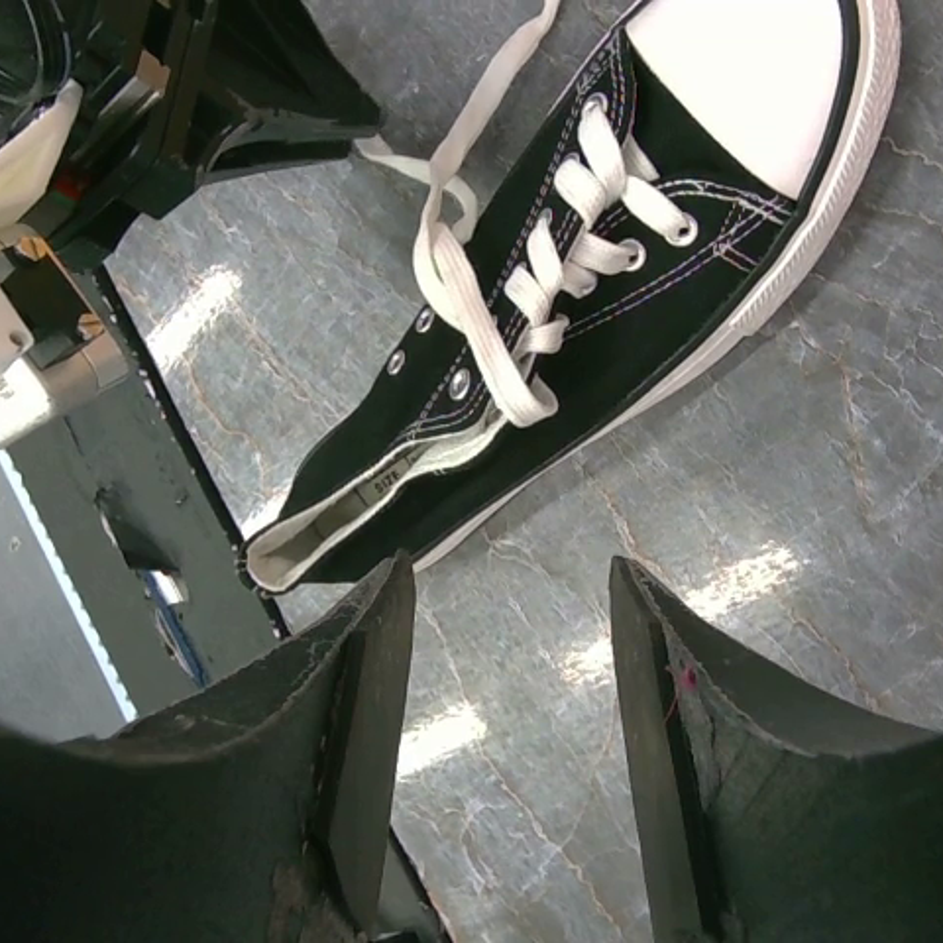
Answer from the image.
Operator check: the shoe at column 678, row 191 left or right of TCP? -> right
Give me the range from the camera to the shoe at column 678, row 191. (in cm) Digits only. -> 20.8
